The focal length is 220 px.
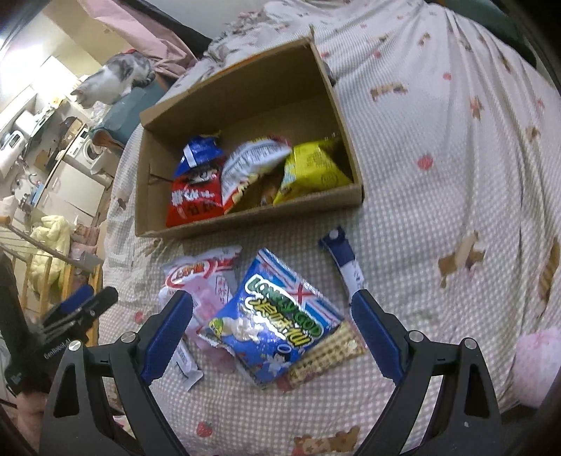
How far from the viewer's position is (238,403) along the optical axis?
0.180 metres

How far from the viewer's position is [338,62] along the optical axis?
0.339 m

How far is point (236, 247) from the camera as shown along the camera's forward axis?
0.775 ft

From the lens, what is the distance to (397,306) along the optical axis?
16.6 cm

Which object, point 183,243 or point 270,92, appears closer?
point 270,92

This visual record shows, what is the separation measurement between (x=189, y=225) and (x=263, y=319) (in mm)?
117

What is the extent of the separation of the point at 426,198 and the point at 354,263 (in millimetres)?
110

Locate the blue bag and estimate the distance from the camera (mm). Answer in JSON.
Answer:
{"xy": [277, 323], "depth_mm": 179}

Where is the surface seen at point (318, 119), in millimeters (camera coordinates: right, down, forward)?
(64, -154, 259)

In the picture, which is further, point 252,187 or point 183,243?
point 183,243

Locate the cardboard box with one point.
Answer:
(252, 218)

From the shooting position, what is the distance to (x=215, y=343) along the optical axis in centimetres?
18.1

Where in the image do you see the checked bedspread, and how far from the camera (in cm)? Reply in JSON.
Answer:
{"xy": [438, 182], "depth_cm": 18.3}

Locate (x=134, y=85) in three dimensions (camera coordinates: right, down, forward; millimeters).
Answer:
(-469, -506, 498)

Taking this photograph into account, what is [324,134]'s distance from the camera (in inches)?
10.03

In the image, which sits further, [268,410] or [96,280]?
[96,280]

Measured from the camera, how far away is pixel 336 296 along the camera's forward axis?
19.7 cm

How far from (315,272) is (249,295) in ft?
0.234

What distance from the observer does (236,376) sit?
0.200m

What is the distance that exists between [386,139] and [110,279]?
552 mm

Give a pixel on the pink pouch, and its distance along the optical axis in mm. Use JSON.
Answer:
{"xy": [210, 298], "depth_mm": 212}

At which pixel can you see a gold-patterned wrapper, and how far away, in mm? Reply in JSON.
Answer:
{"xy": [330, 354], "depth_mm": 171}
